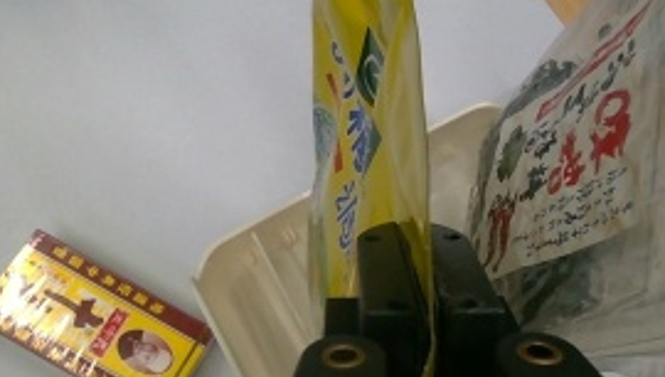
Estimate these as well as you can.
### Of the spot at pixel (282, 193) and the spot at pixel (629, 291), is the latter farther from the camera? Reply YES or NO.
NO

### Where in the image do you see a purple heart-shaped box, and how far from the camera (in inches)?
I don't see the purple heart-shaped box anywhere in the frame.

### Point to any box.
(92, 324)

### what is distance of the spot at pixel (343, 356) to the camera
Report lengths in inches.
2.8 in

### Depth reading at the printed label at (565, 176) in inches?
8.2 in

